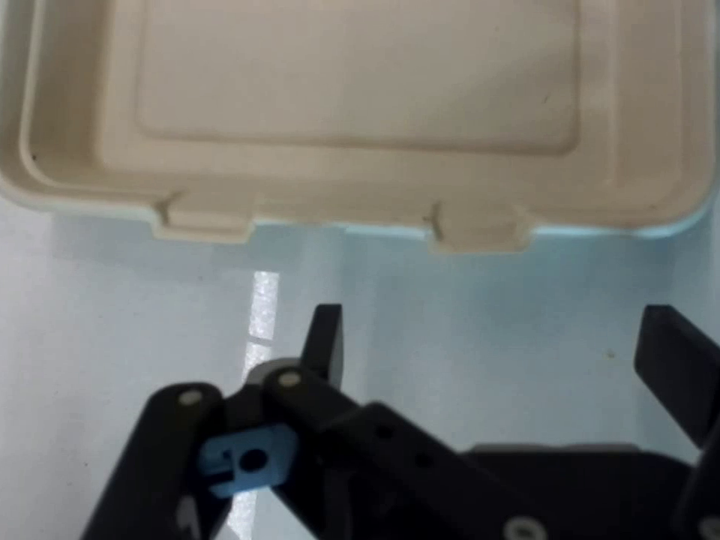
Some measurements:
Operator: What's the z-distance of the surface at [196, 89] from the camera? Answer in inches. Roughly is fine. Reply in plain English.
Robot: The surface at [196, 89] sits about 8 inches away.
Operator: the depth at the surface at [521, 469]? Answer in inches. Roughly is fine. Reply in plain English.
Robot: It's 4 inches away.
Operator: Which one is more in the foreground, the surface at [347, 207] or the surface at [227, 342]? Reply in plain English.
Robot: The surface at [347, 207] sits closer.
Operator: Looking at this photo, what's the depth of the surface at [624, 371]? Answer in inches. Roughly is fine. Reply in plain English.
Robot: Roughly 8 inches.
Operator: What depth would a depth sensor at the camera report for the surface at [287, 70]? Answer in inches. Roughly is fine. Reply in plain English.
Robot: The camera is 8 inches from the surface at [287, 70].
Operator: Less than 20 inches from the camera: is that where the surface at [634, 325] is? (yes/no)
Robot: yes
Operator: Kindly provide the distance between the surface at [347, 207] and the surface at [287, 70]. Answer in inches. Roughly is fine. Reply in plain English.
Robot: About 3 inches.
